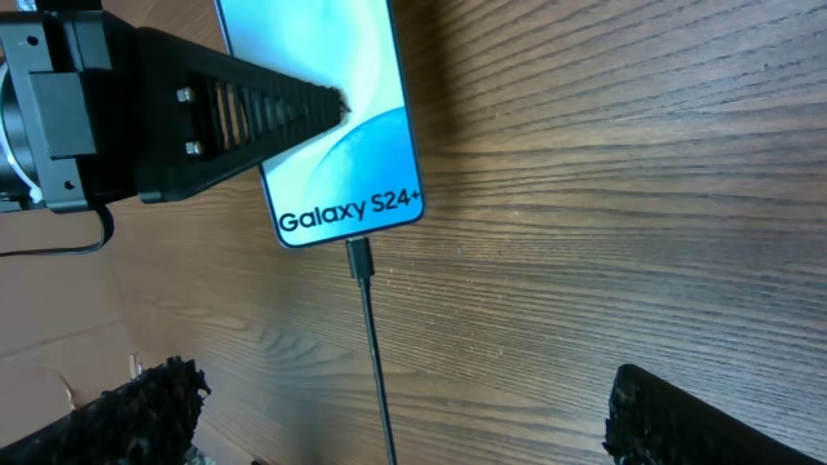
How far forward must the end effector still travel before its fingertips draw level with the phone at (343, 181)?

That'd be 118 millimeters.

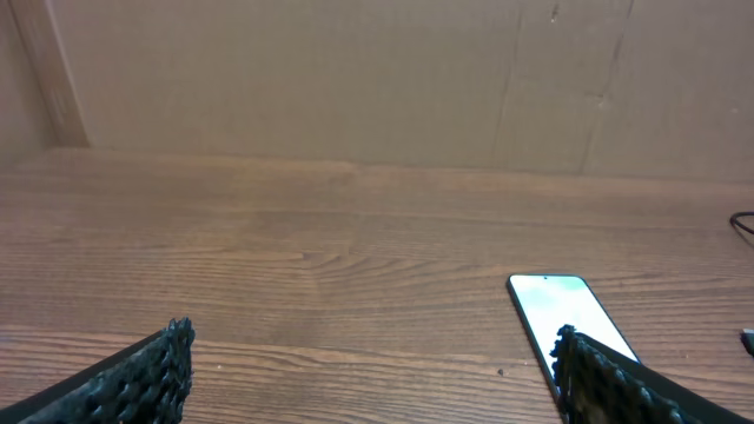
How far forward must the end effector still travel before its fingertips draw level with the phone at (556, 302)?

That'd be 204 millimeters.

